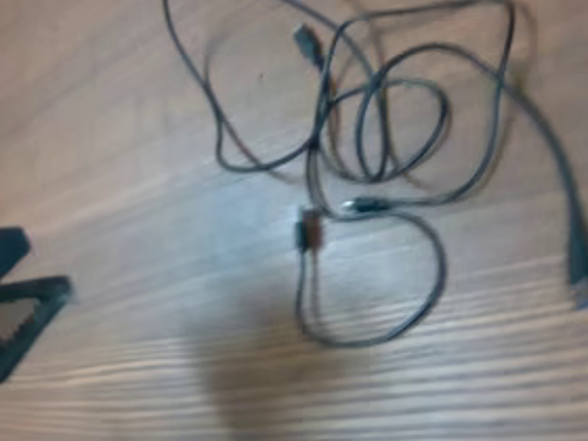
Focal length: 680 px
- the point at (540, 51) camera depth: 38.8 centimeters
- camera range to the point at (154, 106): 59.5 centimeters
- viewer distance to the point at (30, 217): 68.5 centimeters
- depth gap the point at (431, 162) vs the point at (574, 433): 7.9 centimeters
- depth diff the point at (204, 261) - the point at (418, 343): 12.1 centimeters
